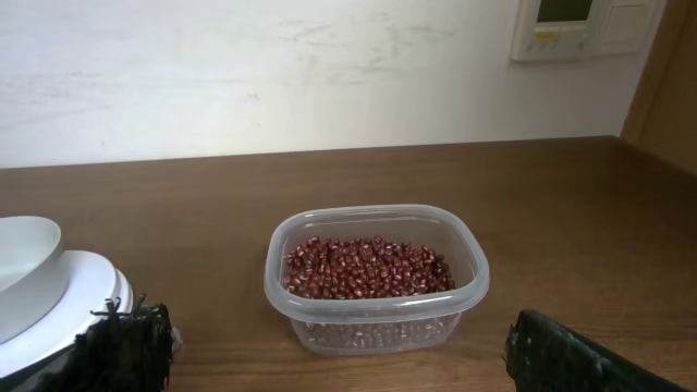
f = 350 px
Test item: indicate whether the white bowl at column 35, row 273 is located left or right of the gripper.
Left
